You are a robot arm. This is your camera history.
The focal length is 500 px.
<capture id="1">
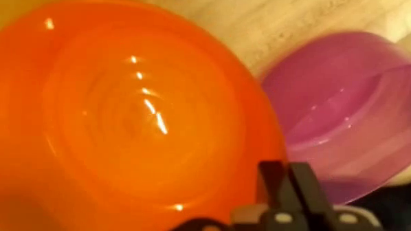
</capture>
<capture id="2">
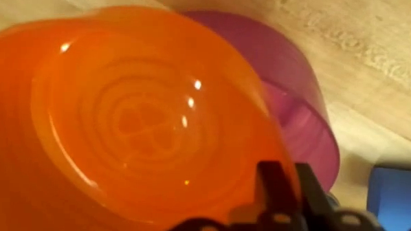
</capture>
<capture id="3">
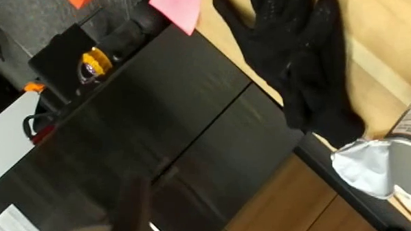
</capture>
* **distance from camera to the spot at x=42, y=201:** 228.8 centimeters
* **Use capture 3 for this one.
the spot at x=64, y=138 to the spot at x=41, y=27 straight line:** 298.7 centimeters
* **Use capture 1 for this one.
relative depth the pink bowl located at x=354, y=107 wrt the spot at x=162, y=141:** 10.9 centimeters
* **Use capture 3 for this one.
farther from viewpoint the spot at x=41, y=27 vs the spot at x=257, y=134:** the spot at x=41, y=27
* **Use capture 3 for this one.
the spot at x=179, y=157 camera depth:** 259.3 centimeters
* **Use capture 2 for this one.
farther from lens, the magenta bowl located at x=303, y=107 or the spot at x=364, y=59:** the spot at x=364, y=59
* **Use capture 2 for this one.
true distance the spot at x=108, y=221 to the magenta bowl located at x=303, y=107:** 9.3 centimeters
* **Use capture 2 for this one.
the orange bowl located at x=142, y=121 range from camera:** 19.6 centimeters
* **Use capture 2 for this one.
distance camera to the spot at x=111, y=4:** 23.0 centimeters
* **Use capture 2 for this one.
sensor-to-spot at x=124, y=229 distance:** 21.1 centimeters
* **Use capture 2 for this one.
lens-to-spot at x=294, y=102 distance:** 19.0 centimeters
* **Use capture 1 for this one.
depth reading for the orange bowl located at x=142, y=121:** 21.0 centimeters
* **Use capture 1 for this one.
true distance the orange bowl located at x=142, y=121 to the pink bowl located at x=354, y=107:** 16.4 centimeters
